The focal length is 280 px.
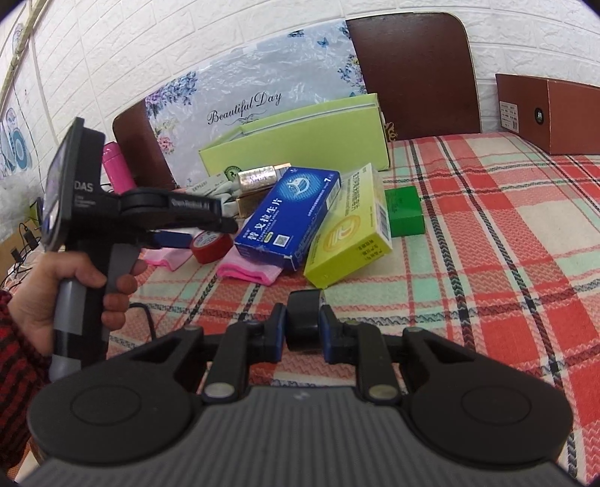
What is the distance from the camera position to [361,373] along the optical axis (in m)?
0.07

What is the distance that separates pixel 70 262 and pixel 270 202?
175mm

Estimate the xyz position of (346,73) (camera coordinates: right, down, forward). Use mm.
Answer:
(82, -300, 425)

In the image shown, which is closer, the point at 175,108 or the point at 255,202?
the point at 255,202

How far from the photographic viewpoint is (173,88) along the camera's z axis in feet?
1.64

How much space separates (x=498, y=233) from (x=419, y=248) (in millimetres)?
76

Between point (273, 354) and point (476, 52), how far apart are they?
577 mm

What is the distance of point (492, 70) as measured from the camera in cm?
35.7

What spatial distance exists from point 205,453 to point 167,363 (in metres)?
0.03

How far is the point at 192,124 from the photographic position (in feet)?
1.78

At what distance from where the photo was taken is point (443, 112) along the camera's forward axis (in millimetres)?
418

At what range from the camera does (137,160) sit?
2.083ft

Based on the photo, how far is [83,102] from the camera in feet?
1.90

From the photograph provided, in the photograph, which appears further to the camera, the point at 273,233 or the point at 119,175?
the point at 119,175

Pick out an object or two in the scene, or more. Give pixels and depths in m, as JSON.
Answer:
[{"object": "red tape roll", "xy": [212, 244], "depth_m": 0.281}, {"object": "small green block", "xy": [405, 212], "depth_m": 0.231}, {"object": "black tape roll", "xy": [304, 318], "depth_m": 0.123}]

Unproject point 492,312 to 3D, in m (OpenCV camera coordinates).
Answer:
(0.120, 0.044, 0.140)

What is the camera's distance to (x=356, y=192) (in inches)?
9.21

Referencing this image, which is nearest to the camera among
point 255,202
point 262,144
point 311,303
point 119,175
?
point 311,303
